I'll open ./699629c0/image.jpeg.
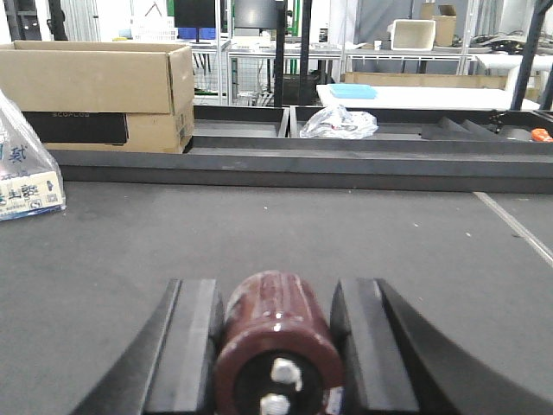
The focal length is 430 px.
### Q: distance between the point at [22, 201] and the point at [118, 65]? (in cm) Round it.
~33 cm

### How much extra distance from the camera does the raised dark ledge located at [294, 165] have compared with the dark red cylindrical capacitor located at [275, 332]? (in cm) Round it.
~86 cm

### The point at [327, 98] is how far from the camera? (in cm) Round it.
~204 cm

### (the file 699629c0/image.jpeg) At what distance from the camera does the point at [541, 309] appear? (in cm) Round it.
~60 cm

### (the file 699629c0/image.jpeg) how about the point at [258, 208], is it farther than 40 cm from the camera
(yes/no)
yes

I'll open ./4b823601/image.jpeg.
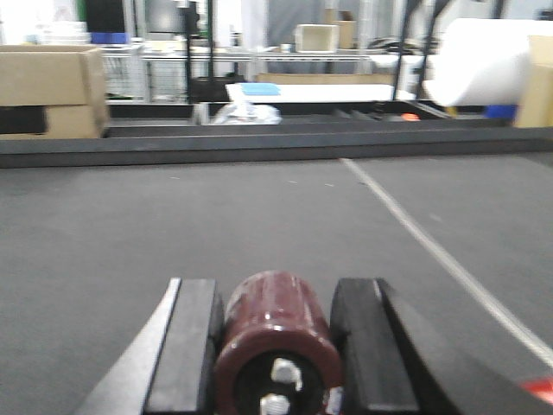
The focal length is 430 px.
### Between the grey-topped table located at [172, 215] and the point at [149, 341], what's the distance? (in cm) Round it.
~81 cm

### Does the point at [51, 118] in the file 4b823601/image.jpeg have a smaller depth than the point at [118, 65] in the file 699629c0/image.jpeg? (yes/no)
no

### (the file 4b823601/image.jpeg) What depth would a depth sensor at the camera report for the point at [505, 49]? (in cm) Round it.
~149 cm

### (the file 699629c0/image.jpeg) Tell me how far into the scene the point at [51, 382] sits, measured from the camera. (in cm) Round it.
~48 cm

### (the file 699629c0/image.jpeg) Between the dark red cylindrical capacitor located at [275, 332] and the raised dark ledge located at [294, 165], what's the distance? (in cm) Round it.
~87 cm

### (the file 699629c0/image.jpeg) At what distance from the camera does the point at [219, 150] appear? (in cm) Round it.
~118 cm

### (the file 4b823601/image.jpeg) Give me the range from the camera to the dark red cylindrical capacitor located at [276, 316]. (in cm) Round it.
~10 cm

